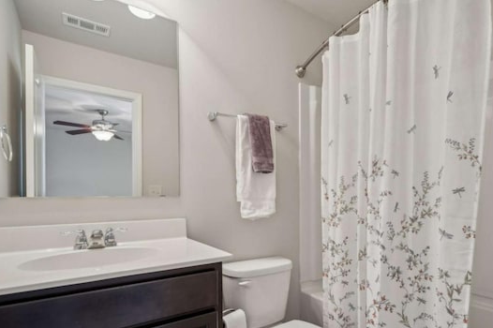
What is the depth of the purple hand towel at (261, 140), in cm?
160.6
